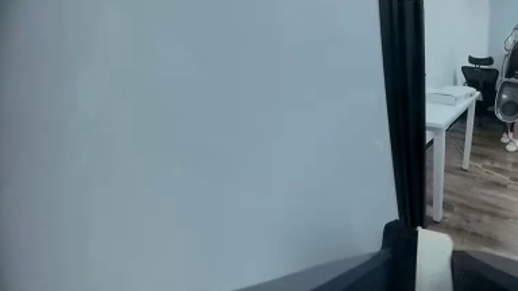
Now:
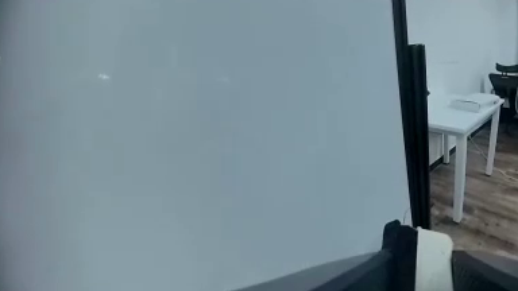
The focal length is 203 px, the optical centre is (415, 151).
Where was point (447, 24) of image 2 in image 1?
hidden
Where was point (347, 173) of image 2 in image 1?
[297, 219]
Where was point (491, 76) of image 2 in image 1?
[464, 68]
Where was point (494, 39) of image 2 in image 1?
[465, 31]
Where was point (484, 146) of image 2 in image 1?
[459, 139]
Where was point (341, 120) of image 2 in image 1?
[273, 118]
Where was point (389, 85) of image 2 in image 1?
[367, 54]
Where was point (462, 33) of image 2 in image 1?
[434, 24]
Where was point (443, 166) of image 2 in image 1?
hidden
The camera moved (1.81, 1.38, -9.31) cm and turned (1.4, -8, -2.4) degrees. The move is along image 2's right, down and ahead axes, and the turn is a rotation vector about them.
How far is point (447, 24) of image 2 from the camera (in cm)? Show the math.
In image 1: hidden, so can't triangulate
Depth ≈ 177.8 cm
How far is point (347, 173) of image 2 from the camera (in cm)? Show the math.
In image 1: (297, 219)
Lens distortion: too large to triangulate
Depth ≈ 19.3 cm
